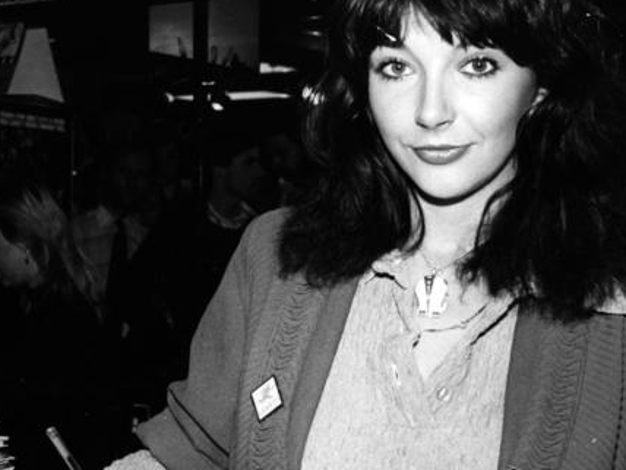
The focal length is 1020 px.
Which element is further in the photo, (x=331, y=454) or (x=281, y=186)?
(x=281, y=186)

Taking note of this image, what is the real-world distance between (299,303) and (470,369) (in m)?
0.26

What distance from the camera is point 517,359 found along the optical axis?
4.25ft

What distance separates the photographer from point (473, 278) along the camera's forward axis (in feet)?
4.53

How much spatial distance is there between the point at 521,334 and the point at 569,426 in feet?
0.49

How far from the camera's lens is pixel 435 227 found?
147 cm

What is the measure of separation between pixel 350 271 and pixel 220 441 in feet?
0.99

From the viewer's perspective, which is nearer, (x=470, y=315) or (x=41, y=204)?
(x=470, y=315)

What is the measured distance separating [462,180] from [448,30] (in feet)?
0.64

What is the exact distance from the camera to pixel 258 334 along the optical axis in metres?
1.43

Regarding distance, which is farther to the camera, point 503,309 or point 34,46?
point 34,46

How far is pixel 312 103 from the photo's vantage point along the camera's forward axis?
5.29 ft

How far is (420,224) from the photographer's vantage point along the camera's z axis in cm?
151

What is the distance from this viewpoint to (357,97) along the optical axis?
5.09ft

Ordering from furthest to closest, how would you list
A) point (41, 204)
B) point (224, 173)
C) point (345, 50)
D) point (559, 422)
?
point (224, 173) → point (41, 204) → point (345, 50) → point (559, 422)

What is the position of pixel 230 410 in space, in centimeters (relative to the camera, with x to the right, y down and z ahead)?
(-11, 24, 143)

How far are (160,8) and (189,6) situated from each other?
21cm

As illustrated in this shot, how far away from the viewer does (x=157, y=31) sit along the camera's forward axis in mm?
7627

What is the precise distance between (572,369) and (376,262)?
35 cm

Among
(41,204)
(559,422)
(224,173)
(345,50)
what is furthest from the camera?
(224,173)

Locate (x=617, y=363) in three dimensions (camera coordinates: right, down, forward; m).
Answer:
(0.38, 0.16, 1.23)

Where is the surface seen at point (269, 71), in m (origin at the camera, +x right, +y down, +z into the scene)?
(-0.35, -1.33, 8.36)

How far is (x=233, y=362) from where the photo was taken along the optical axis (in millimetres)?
1446
